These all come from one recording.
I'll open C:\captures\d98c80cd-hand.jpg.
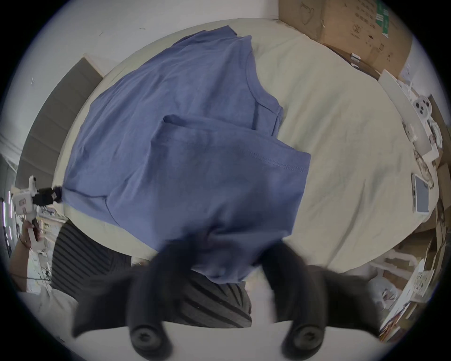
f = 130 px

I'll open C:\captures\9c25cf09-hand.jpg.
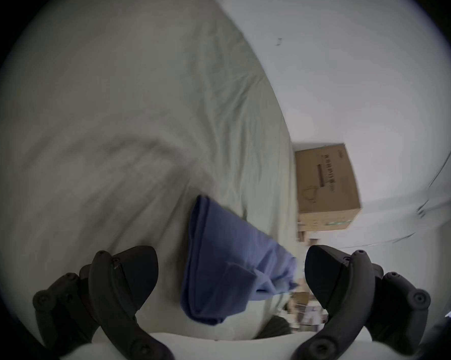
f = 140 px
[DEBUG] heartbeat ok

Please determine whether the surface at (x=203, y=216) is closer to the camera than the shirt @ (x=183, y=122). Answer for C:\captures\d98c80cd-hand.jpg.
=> yes
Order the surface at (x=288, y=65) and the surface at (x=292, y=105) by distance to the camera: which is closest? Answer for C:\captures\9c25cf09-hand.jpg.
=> surface at (x=288, y=65)
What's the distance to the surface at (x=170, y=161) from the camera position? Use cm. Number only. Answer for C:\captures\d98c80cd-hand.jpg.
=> 12.5
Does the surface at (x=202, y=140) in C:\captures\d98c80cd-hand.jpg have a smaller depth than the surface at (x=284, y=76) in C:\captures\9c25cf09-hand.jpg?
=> yes
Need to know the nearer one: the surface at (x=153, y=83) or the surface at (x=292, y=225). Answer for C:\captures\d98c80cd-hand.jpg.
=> surface at (x=292, y=225)
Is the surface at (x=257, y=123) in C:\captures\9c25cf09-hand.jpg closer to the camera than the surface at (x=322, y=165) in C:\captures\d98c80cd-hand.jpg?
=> no
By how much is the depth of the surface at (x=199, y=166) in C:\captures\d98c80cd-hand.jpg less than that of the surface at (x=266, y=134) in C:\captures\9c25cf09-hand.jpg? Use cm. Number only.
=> 23.3
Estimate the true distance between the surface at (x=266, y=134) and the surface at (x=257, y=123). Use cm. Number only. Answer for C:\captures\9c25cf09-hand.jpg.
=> 6.0
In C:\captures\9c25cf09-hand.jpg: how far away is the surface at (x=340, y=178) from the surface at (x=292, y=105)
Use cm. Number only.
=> 66.4
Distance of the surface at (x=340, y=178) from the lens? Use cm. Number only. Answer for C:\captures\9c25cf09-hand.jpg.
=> 88.1
